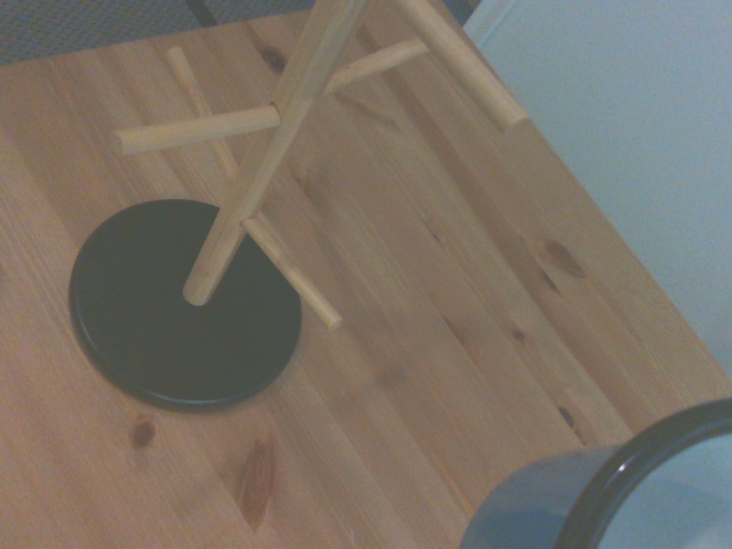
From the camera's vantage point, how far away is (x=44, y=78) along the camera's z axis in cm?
51.6

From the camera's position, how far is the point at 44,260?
17.88 inches

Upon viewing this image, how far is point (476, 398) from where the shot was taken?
1.820ft

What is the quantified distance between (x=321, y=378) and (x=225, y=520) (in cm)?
12.0

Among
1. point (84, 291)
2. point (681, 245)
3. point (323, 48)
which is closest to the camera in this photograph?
point (323, 48)

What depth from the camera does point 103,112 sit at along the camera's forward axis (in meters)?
0.526

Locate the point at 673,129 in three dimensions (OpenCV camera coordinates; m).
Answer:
(0.401, -0.187, 0.913)

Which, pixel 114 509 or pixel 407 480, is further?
pixel 407 480

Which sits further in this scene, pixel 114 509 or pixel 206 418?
pixel 206 418

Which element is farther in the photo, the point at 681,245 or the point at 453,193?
the point at 681,245

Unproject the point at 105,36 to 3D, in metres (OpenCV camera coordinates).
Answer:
(-0.548, -0.500, 1.472)

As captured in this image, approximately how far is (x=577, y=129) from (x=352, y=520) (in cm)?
74.8

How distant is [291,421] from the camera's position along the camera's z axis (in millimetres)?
474

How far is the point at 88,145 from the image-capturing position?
19.96 inches

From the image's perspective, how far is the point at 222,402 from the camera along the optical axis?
45.1 cm

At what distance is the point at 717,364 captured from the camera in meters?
0.718

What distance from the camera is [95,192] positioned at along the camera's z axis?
492 millimetres

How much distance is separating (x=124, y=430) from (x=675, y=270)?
0.789 meters

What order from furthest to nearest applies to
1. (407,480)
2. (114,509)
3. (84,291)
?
(407,480), (84,291), (114,509)

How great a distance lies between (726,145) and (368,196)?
522mm

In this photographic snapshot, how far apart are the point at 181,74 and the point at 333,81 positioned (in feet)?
0.356

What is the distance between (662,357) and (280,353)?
0.403m

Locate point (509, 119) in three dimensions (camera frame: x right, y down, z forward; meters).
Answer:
(0.045, -0.049, 0.220)
